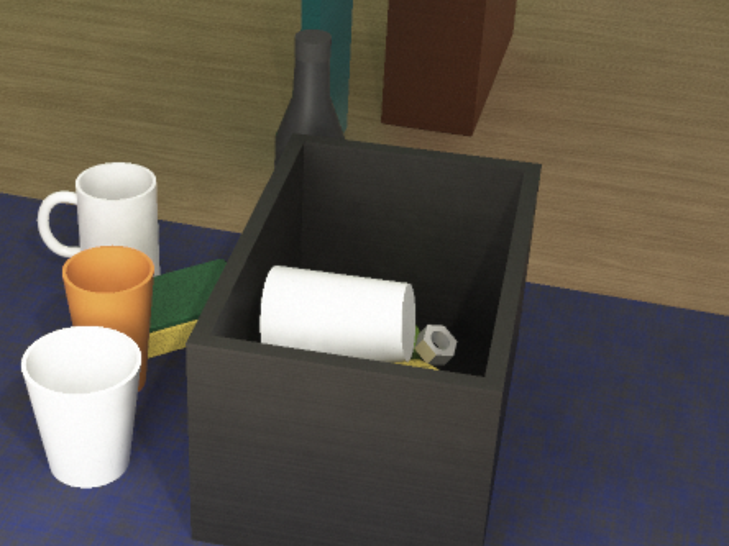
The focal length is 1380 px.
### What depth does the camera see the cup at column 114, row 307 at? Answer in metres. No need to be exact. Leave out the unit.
1.03

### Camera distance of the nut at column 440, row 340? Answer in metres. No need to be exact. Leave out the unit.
1.03

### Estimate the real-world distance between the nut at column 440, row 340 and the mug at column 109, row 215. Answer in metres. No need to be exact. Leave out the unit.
0.32

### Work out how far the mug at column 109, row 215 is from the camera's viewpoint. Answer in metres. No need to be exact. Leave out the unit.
1.17

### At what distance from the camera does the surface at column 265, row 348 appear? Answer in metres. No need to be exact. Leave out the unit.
0.87

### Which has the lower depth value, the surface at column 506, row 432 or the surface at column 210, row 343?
surface at column 210, row 343

